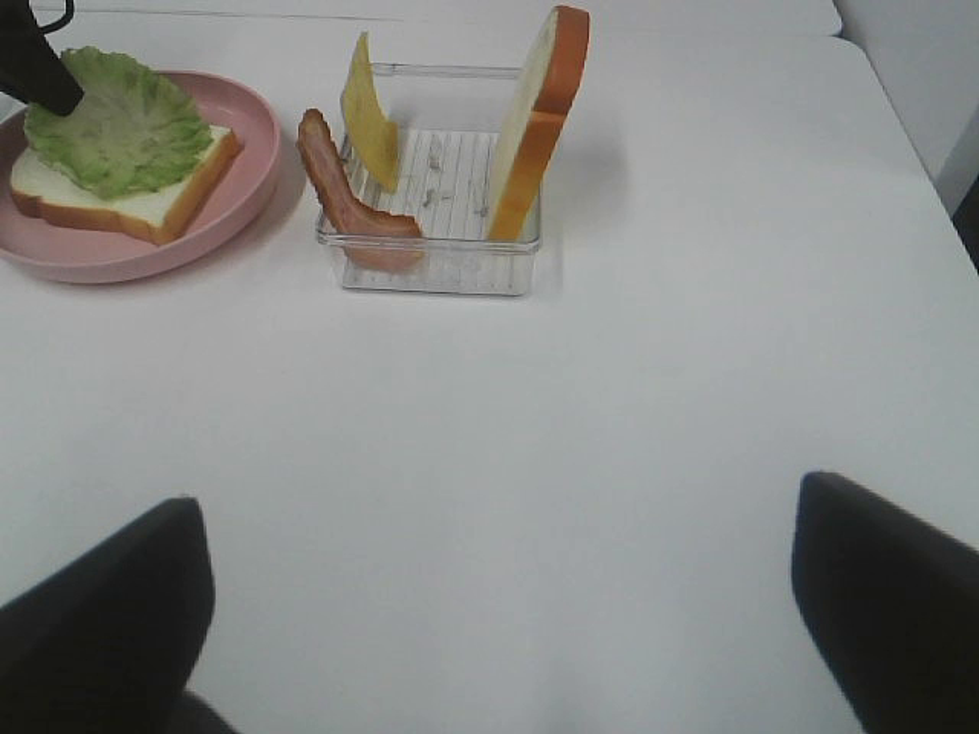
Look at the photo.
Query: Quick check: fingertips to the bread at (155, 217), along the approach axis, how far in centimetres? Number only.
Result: 38.7
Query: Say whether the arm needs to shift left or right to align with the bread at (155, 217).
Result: left
